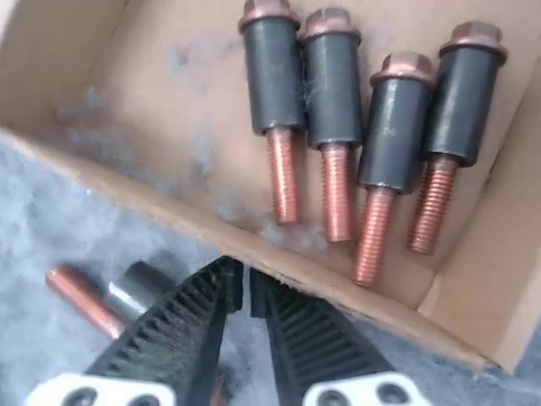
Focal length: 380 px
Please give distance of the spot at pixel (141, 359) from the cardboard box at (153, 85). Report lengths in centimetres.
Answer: 9.8
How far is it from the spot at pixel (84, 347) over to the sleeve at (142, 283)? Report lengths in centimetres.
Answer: 3.2
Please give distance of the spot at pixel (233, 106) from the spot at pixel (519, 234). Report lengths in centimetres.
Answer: 10.0
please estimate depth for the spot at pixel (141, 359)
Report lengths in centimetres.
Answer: 8.3
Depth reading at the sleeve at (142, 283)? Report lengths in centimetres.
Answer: 12.5
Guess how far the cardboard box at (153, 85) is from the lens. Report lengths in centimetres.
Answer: 14.0
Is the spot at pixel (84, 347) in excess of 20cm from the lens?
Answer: no
